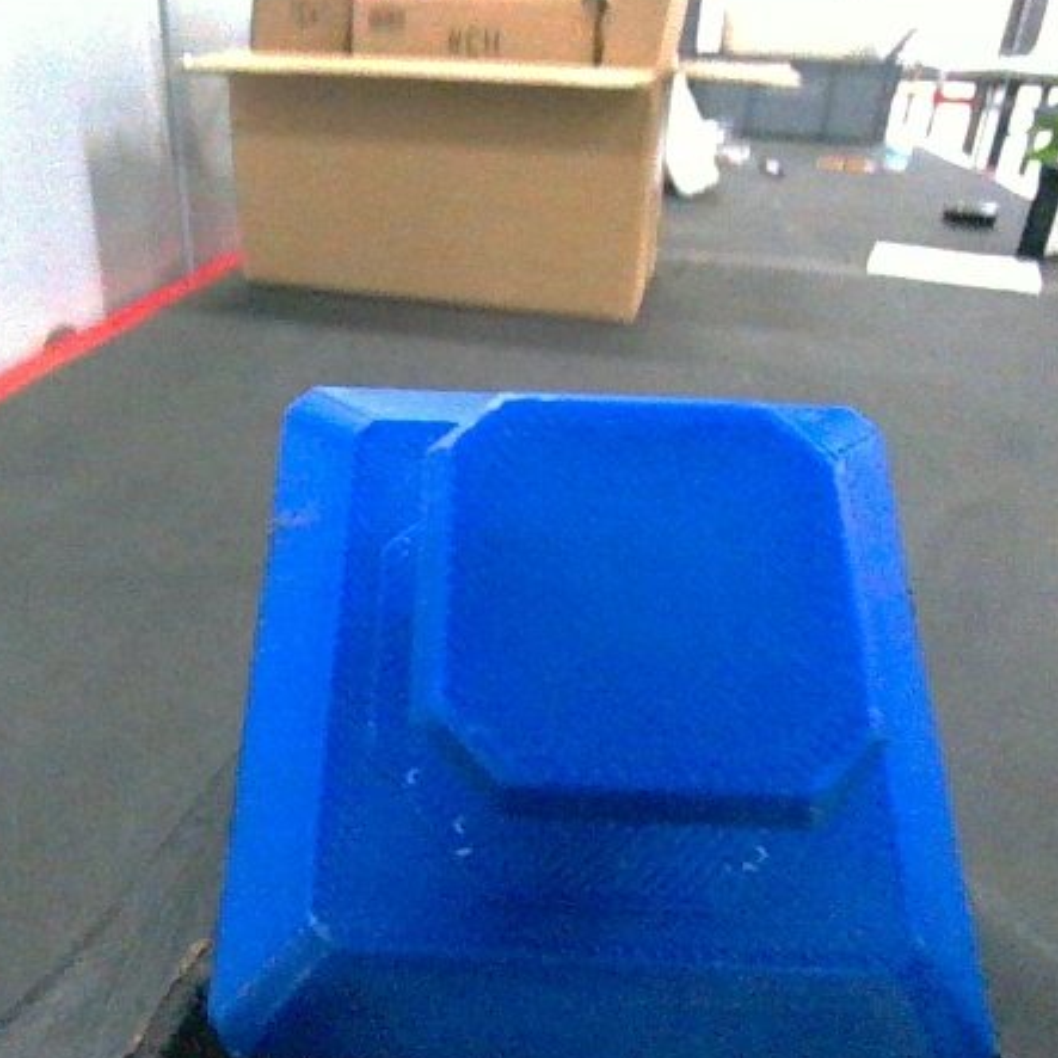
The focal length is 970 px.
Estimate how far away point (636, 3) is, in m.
0.924
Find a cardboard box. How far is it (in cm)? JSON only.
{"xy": [302, 10], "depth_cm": 102.6}
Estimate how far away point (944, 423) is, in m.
0.828
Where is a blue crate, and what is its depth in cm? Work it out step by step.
Pixel: (519, 894)
Opposite edges: (249, 725), (936, 747)
Apparent size = √((936 - 249)² + (747 - 725)²) = 687 px
True size ≈ 4.6 cm
Depth = focal length × true size / apparent size = 970 × 4.6 / 687 = 6.5 cm
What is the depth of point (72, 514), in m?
0.642
